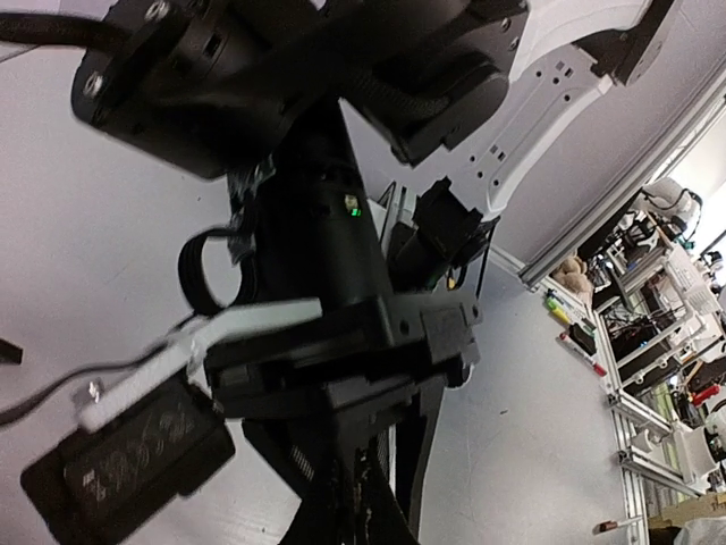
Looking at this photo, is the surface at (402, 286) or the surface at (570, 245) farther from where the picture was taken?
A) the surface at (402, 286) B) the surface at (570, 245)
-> B
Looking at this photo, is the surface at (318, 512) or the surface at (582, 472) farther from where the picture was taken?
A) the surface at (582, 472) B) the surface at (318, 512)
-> A
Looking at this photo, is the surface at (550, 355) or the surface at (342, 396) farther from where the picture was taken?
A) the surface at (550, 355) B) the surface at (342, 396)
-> A
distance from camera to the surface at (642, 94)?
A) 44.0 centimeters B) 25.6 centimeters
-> A
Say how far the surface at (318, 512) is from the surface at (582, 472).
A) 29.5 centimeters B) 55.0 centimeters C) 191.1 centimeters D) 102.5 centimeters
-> B
